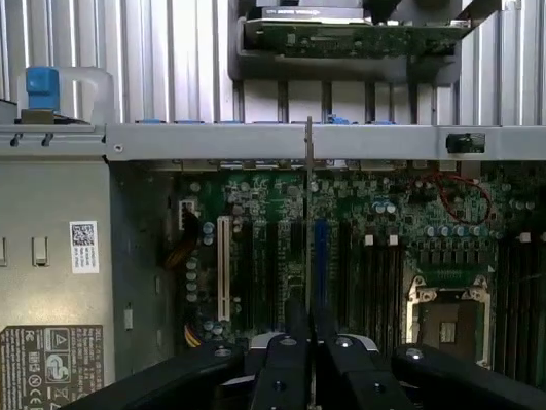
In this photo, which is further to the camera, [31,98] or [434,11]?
[434,11]

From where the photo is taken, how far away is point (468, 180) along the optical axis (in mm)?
344

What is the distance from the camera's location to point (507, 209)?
0.35 metres

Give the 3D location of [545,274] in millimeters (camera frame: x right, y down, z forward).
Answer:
(243, 62, 358)

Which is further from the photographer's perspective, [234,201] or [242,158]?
[234,201]

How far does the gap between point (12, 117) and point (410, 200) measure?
295 mm

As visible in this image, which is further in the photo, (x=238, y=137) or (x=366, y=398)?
(x=238, y=137)

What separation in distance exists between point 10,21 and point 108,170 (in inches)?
9.95

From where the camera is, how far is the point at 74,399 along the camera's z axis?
0.648ft

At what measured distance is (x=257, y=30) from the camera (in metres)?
0.29

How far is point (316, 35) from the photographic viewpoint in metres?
0.29

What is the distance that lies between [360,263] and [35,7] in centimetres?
35.5

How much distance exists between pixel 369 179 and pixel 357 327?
0.13m

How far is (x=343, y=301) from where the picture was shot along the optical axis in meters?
0.35

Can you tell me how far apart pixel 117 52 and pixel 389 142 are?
265 millimetres

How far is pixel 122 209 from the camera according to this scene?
21.3cm

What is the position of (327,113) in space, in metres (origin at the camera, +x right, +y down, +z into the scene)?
(0.049, -0.082, 0.360)

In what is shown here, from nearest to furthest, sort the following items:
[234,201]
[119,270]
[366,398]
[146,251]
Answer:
1. [366,398]
2. [119,270]
3. [146,251]
4. [234,201]

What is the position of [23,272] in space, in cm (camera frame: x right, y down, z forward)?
(-11.9, 3.2, 19.2)

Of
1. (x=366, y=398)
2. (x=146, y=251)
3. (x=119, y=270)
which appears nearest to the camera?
(x=366, y=398)

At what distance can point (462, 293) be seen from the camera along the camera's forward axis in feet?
1.17

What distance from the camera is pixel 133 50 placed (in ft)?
1.14

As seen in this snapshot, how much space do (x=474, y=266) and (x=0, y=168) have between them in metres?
0.35
